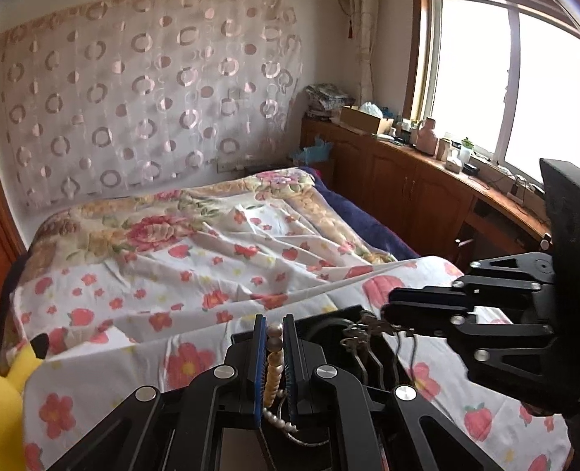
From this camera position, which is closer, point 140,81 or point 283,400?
point 283,400

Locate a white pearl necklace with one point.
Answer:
(273, 375)

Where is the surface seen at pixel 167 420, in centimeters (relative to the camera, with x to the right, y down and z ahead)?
(-3.6, 5.4, 5.3)

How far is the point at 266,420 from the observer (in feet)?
0.520

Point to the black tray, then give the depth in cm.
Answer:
[304,462], 14.3 cm

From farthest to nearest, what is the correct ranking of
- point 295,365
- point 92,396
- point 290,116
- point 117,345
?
point 290,116, point 117,345, point 92,396, point 295,365

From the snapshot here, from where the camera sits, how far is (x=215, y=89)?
1583 millimetres

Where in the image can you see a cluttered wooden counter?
(441, 172)

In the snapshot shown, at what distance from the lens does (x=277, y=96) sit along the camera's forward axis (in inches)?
72.22

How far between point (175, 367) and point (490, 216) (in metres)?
1.445

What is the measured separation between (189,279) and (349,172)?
4.783ft

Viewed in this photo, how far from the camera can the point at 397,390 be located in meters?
0.064

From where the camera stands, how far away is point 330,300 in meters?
0.317

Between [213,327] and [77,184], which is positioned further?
[77,184]

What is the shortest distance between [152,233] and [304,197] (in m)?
0.677

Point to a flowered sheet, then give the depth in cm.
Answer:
(201, 276), 66.8 cm

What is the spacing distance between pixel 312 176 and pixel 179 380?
4.158ft

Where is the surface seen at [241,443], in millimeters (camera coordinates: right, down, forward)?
(-39, 175, 159)

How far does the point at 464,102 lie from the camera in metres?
1.335

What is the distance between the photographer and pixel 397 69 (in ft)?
5.156

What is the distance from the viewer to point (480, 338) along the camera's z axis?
0.097 metres
